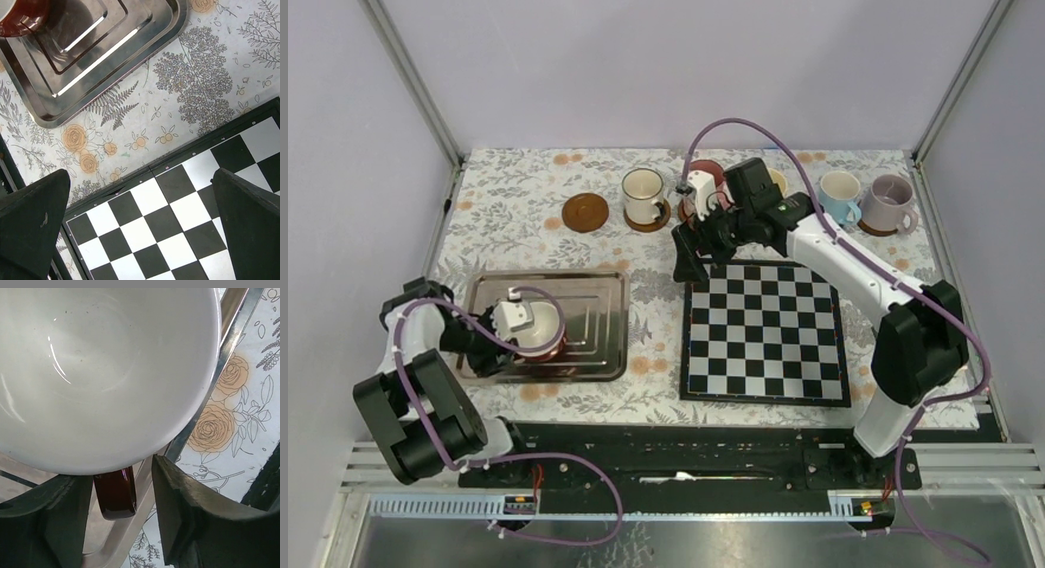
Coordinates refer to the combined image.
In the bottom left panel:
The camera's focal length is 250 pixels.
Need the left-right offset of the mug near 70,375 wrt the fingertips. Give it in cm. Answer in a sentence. Seen from the wrist camera, the mug near 70,375 is offset from the fingertips by 2.7 centimeters to the left.
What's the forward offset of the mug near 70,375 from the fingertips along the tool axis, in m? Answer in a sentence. Counting only the direction the gripper points, the mug near 70,375 is ahead of the jaw tips by 0.027 meters.
